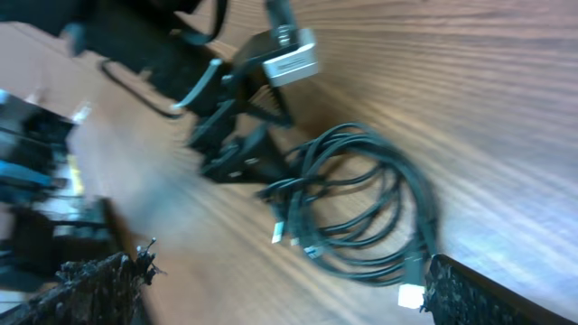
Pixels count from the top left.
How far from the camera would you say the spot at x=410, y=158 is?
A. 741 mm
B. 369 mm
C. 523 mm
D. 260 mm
D
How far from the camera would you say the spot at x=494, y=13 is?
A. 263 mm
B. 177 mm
A
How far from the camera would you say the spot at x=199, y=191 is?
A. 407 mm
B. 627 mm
A
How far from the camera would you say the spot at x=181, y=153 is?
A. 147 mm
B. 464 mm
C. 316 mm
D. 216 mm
B
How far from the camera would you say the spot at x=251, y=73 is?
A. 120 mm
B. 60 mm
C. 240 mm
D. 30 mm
C
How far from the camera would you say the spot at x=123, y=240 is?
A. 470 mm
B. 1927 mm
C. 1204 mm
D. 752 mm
A
